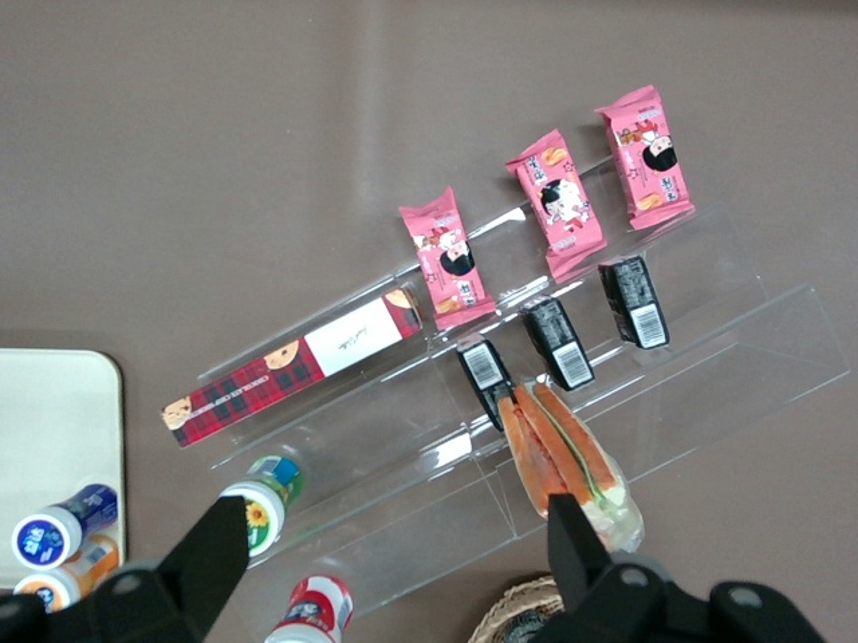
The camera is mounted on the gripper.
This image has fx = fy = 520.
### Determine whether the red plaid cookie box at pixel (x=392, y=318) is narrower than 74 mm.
Yes

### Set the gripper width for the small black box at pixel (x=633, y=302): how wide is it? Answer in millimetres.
Looks like 35 mm.

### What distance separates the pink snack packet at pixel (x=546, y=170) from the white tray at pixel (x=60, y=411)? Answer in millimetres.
About 568 mm, straight-line.

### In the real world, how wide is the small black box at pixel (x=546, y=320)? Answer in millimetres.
31 mm

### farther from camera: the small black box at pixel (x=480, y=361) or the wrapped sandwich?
The small black box lies farther out.

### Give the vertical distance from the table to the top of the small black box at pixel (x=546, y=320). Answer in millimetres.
It reaches 144 mm.

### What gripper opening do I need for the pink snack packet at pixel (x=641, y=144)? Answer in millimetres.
That'd be about 52 mm.

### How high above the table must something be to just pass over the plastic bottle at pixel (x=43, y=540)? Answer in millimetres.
It reaches 85 mm.

